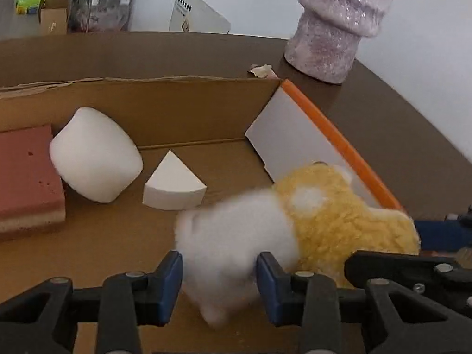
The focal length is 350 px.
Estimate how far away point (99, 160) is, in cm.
20.7
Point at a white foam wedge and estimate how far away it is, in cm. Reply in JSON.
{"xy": [173, 188], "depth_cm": 23.7}
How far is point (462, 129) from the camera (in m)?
0.505
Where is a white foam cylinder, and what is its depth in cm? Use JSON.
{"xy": [96, 154], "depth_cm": 20.6}
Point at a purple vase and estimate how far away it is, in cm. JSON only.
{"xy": [349, 3], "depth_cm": 40.9}
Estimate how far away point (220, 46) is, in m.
0.490
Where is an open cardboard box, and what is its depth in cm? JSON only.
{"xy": [177, 123], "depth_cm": 27.9}
